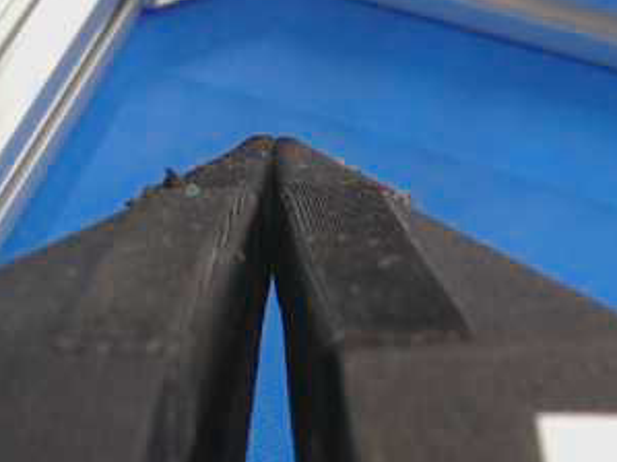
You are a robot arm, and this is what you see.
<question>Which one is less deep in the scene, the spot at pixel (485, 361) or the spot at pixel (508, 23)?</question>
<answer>the spot at pixel (485, 361)</answer>
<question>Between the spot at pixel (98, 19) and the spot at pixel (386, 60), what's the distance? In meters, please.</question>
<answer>approximately 0.077 m</answer>
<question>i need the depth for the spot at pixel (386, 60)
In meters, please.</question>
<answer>approximately 0.337 m</answer>
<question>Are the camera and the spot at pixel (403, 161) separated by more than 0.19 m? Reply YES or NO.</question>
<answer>YES</answer>
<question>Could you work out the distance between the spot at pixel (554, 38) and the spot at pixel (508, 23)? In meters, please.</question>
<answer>approximately 0.012 m</answer>
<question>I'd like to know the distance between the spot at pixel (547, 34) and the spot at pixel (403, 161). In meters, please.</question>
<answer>approximately 0.057 m</answer>
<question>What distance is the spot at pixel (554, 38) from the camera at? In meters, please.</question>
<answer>approximately 0.340 m</answer>
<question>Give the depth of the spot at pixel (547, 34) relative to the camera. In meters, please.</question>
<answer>approximately 0.339 m</answer>
